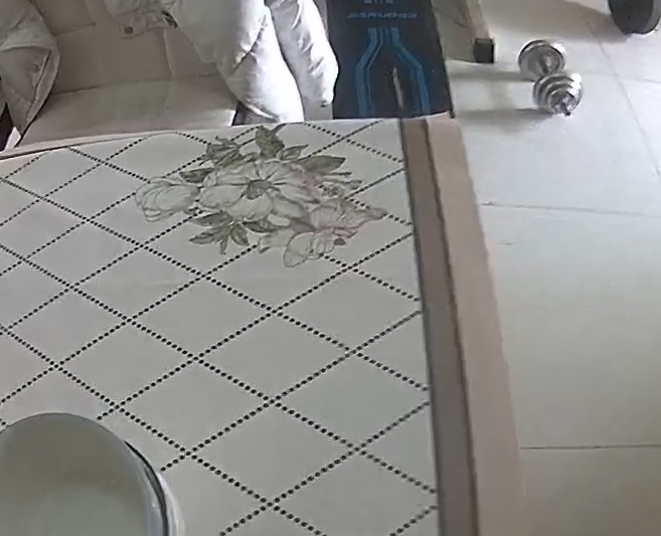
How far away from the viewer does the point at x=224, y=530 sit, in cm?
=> 33.6 cm.
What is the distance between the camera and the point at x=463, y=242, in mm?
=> 448 mm.
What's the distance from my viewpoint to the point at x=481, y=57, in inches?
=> 67.9 in.
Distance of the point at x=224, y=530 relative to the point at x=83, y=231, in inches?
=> 10.7 in.
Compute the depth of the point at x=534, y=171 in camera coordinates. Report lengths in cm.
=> 146.2 cm.
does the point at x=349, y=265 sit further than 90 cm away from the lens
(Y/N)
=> N.
